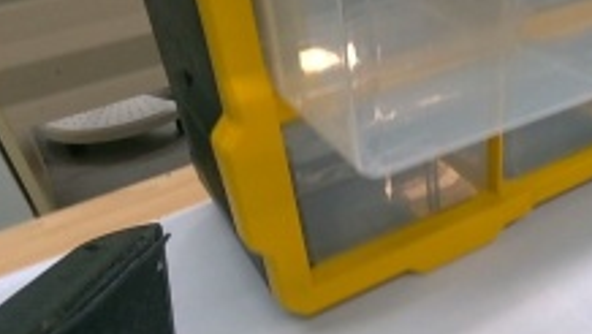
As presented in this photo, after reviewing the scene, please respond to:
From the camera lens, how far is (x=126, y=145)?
1.76m

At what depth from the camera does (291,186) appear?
0.26 metres

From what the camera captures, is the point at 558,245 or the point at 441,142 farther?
the point at 558,245

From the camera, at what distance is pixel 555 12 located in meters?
0.19

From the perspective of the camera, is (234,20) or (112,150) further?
(112,150)

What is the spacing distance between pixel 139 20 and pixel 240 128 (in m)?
1.20

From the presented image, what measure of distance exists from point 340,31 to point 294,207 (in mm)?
103

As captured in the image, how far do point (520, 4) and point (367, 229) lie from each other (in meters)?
0.15

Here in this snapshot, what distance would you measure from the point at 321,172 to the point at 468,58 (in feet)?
0.34

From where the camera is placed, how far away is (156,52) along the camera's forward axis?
1398 mm

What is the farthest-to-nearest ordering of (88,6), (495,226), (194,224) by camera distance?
(88,6) > (194,224) > (495,226)

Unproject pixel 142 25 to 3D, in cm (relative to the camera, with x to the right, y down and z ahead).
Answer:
(-32.6, -30.4, 136.5)

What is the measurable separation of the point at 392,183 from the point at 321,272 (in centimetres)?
5.8

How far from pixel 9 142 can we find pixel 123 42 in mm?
328

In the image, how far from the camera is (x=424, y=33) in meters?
0.18

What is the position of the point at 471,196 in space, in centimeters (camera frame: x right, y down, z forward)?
(9.8, 1.7, 32.1)

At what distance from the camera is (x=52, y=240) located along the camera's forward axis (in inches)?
17.43

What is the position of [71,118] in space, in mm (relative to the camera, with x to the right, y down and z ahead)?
(-505, -108, 1444)

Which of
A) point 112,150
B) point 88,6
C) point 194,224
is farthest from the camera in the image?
point 112,150

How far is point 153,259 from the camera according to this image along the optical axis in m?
0.09

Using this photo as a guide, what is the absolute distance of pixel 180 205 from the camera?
17.57 inches

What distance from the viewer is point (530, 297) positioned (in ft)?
0.93

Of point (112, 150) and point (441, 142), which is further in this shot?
point (112, 150)
